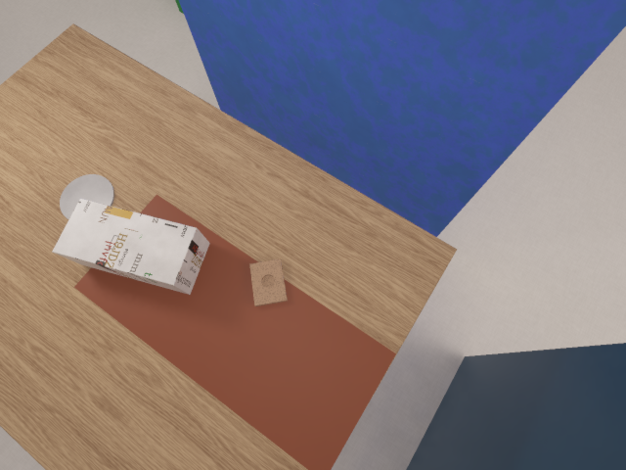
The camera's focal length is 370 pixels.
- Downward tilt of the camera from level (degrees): 70
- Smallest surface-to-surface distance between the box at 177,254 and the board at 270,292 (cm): 7.8
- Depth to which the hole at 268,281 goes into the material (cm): 0.5
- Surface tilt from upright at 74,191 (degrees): 90
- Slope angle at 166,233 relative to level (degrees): 0
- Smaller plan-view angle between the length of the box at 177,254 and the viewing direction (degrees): 72
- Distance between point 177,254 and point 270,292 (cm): 15.2
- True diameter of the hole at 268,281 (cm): 2.1
